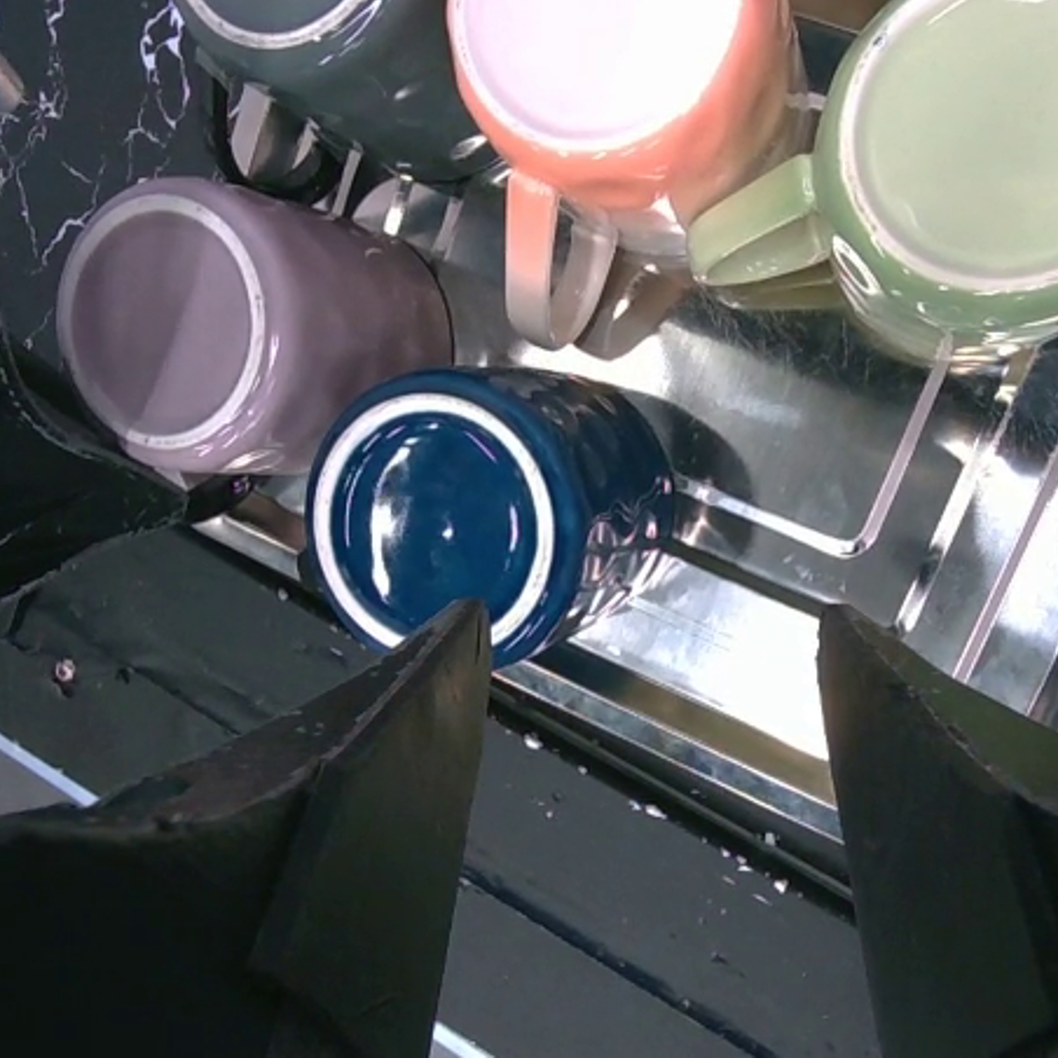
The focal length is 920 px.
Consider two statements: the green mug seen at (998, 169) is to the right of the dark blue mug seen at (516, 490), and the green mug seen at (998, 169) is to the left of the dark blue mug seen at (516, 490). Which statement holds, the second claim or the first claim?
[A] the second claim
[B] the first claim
B
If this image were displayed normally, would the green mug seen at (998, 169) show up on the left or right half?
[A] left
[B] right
B
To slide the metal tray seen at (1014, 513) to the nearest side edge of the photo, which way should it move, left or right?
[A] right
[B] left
A
